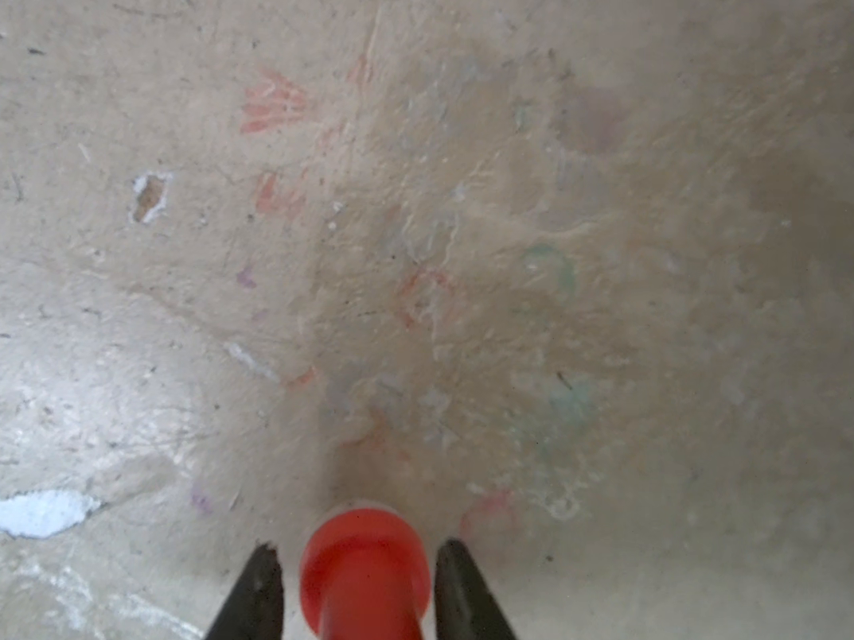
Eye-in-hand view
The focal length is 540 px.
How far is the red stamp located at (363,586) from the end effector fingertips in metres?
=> 0.002 metres
